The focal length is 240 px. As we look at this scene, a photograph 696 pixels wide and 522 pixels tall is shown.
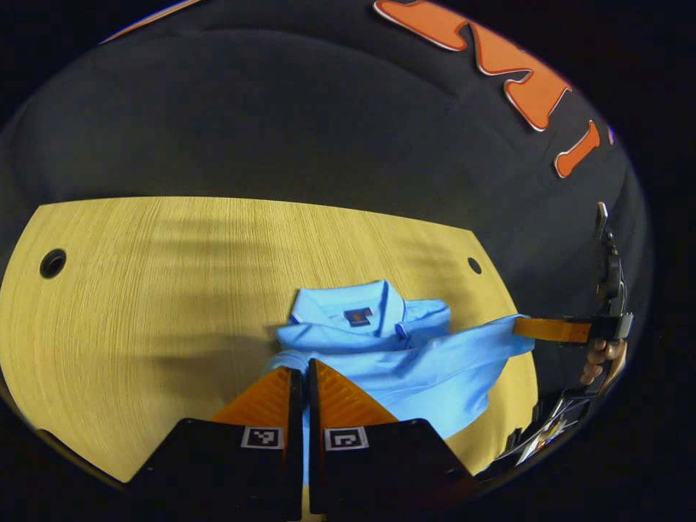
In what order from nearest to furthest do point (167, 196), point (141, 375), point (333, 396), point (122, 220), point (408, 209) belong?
point (333, 396) < point (141, 375) < point (122, 220) < point (167, 196) < point (408, 209)

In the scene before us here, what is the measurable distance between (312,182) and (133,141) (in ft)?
0.937

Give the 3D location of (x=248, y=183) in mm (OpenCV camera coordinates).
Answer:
(-149, -139, 316)

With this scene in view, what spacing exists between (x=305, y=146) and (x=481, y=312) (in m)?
0.484

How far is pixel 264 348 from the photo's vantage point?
0.234 meters

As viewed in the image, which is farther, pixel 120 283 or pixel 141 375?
pixel 120 283

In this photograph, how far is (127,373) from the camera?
0.132 m

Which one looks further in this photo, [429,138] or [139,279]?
[429,138]

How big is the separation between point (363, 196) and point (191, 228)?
301 millimetres

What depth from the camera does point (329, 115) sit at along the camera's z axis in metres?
0.225

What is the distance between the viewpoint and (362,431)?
0.063m

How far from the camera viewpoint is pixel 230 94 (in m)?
0.162

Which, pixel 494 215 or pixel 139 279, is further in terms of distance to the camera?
pixel 494 215

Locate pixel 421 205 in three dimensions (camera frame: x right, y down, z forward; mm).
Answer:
(156, -128, 454)

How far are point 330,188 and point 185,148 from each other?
0.239 metres

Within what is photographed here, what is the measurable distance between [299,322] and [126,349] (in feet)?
0.708

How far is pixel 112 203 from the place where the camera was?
231 mm

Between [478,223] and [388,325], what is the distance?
47.0cm

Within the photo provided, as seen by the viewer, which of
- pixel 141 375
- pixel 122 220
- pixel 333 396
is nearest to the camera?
pixel 333 396

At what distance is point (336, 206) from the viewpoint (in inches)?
17.22

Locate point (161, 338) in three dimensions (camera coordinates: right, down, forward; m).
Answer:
(-0.200, 0.099, 0.181)

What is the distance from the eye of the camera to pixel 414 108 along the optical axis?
0.221 m

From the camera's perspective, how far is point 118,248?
0.207 meters
